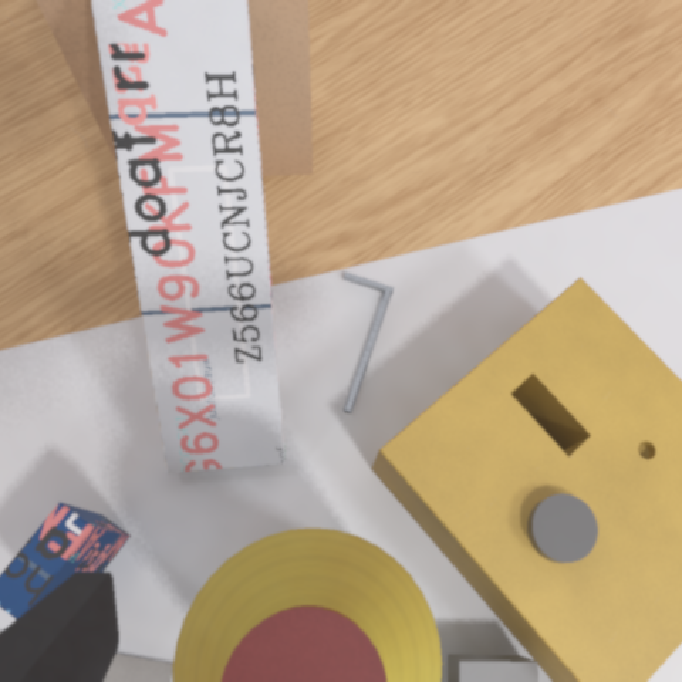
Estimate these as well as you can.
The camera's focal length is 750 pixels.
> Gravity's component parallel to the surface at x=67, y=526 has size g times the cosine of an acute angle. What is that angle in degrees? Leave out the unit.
90
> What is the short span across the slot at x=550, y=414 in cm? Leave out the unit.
1.2
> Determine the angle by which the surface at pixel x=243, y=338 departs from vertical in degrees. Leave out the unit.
48
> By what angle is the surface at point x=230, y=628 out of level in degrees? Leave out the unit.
60
